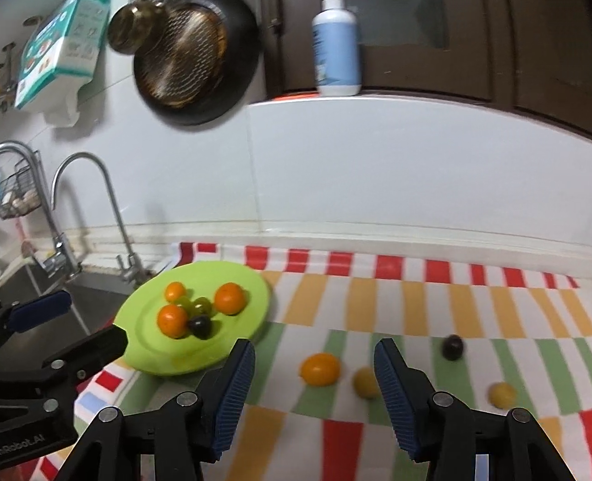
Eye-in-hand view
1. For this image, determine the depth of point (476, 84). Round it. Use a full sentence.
The z-distance from the camera to point (476, 84) is 32 centimeters.
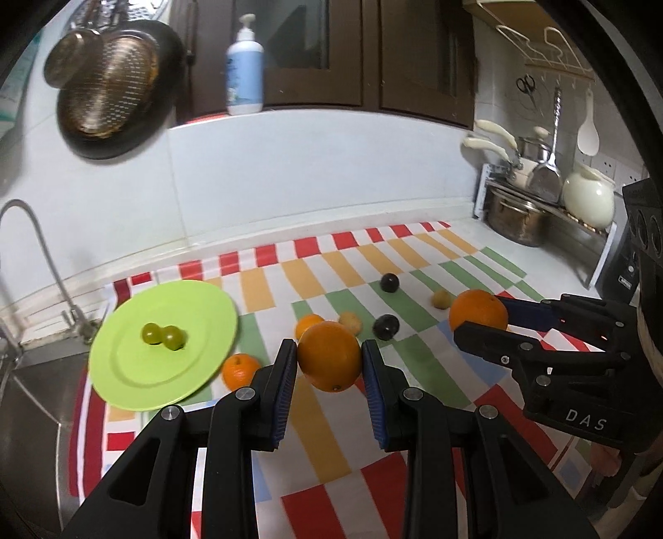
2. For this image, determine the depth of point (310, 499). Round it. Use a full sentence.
The z-distance from the camera to point (310, 499) is 14 centimeters.
